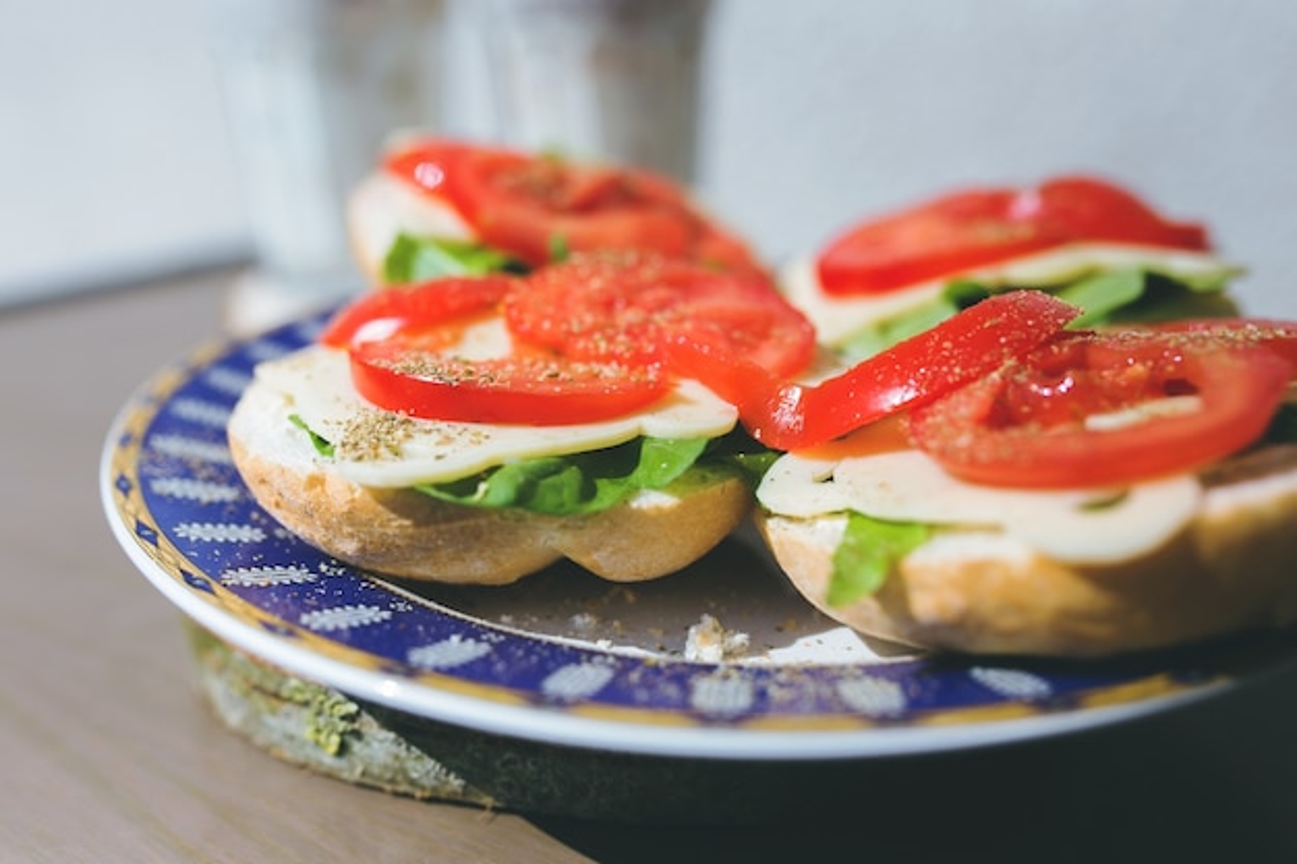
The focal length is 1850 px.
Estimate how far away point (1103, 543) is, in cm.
26.4
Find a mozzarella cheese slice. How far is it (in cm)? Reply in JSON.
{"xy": [460, 444], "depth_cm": 30.3}
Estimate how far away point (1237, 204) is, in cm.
53.9
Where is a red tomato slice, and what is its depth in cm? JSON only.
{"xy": [993, 235], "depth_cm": 40.5}
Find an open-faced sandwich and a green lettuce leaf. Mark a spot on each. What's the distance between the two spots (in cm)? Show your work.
Open-faced sandwich: at (519, 419), depth ≈ 30.8 cm
Green lettuce leaf: at (595, 473), depth ≈ 30.9 cm
Difference in the image plane ≈ 1.6 cm
Depth difference = 30.9 - 30.8 = 0.1 cm
Straight-line distance = √(difference in the image plane² + depth difference²) = √(1.6² + 0.1²) = 1.6 cm
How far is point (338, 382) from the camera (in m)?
0.335
